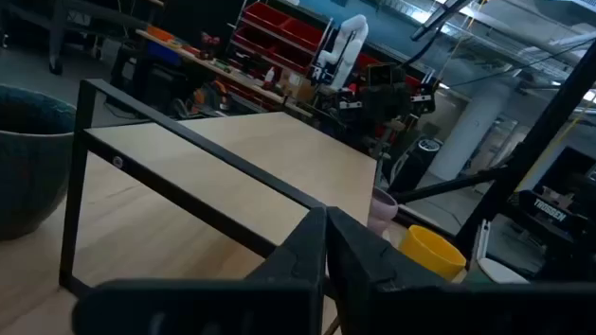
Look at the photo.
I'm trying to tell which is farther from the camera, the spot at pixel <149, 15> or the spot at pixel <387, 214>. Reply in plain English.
Of the spot at pixel <149, 15> and the spot at pixel <387, 214>, the one sitting further away is the spot at pixel <149, 15>.
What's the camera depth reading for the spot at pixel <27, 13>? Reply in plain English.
Seen from the camera, the spot at pixel <27, 13> lies at a depth of 298.6 cm.
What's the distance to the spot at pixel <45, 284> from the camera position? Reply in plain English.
Relative to the camera, the spot at pixel <45, 284> sits at a depth of 24.3 cm.
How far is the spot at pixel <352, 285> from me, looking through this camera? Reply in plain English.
Looking through the camera, the spot at pixel <352, 285> is about 7.7 cm away.
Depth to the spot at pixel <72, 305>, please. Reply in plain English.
As far as I can tell, the spot at pixel <72, 305> is 23.7 cm from the camera.
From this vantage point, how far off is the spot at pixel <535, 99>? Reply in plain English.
The distance from the camera to the spot at pixel <535, 99> comes out to 387.6 cm.
